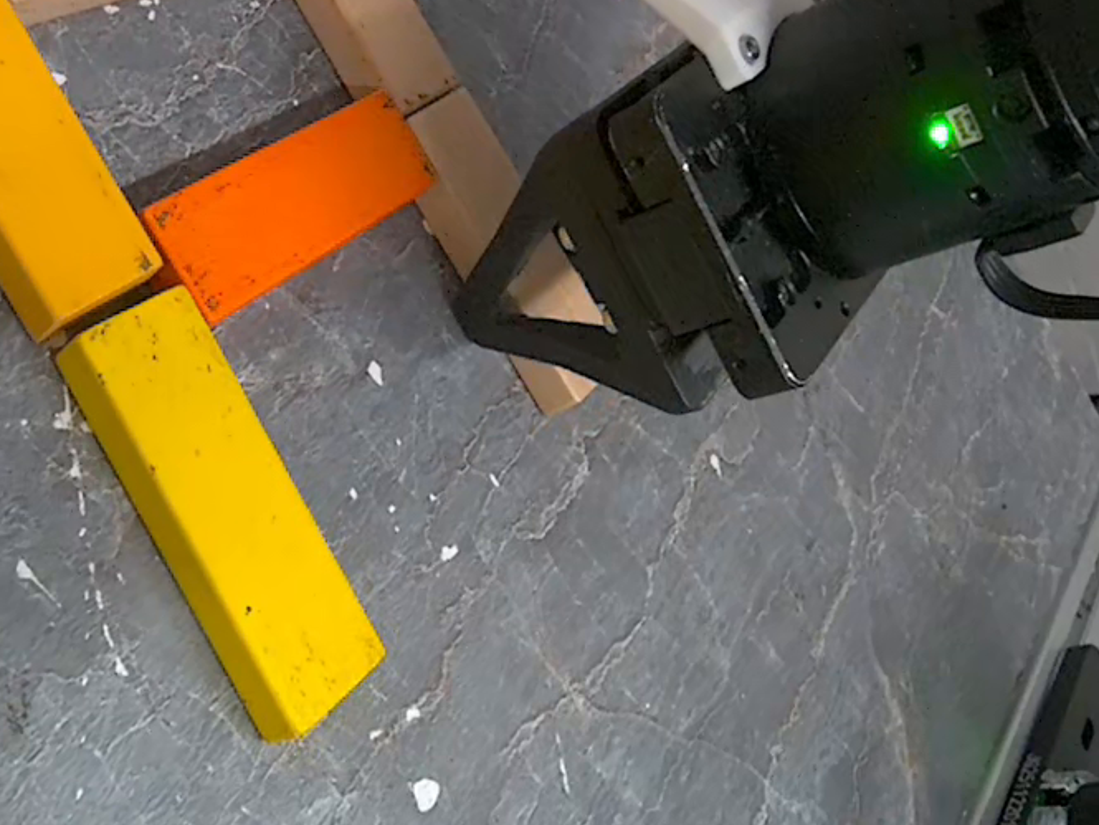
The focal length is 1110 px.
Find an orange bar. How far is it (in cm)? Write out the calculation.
Position in the image: (285, 209)
Edge pixels: (264, 149), (325, 259)
Size in pixels = sqrt((325 - 264)^2 + (259 - 149)^2) = 126 px
Physical size ≈ 2.9 cm
Distance from the camera = focal length * physical size / size in pixels = 1110 * 2.9 / 126 = 25.5 cm
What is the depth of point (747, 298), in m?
0.23
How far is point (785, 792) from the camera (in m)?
0.34
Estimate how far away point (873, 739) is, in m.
0.37
